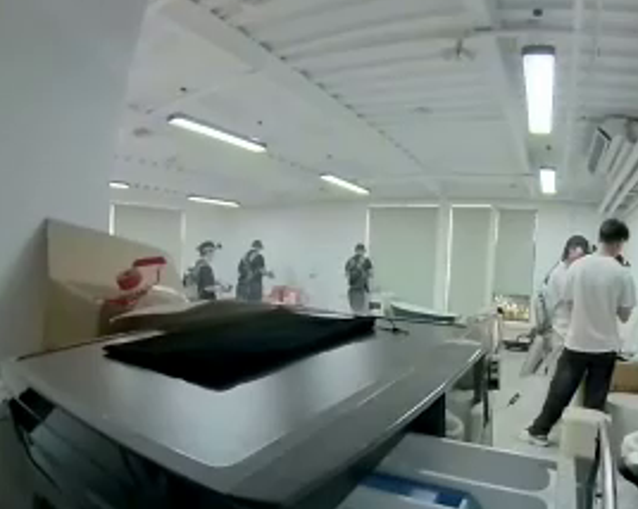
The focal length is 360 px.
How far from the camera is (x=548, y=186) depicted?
12.463ft

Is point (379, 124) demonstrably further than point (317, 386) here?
Yes

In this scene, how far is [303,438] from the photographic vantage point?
22.1cm

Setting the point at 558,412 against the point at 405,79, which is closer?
the point at 558,412

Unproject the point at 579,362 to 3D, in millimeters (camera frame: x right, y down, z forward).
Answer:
(1661, 667, 1848)

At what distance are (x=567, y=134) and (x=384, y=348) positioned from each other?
3.71 metres

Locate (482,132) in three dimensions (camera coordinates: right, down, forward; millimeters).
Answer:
(1680, -1450, 3791)

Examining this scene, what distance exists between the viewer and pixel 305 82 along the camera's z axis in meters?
3.38

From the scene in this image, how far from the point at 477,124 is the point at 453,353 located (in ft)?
12.66

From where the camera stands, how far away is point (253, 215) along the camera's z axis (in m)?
5.53

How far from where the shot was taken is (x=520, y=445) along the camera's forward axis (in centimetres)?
205.1

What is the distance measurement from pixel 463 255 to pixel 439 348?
4270mm

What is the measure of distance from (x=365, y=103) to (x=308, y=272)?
2.31 metres

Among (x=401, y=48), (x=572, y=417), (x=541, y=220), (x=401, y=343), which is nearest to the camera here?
(x=401, y=343)

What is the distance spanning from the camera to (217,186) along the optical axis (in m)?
5.42

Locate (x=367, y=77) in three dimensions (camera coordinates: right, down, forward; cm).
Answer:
(33.0, -154.8, 319.5)

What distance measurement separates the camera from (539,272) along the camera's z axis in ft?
13.01

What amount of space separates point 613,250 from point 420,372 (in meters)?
2.27

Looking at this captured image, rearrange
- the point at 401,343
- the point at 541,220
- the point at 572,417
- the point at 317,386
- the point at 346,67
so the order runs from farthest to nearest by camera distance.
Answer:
the point at 541,220, the point at 346,67, the point at 572,417, the point at 401,343, the point at 317,386

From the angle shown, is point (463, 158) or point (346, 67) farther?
point (463, 158)

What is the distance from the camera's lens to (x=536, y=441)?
2045mm

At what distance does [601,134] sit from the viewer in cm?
262.3

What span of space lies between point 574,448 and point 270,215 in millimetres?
4719
